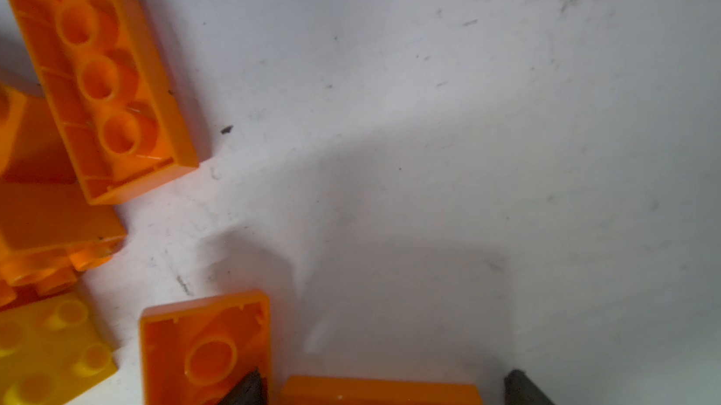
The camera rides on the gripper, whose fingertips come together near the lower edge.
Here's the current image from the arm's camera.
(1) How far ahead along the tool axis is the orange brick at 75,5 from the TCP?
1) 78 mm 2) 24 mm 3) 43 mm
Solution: 3) 43 mm
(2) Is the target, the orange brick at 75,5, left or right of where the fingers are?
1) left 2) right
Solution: 1) left
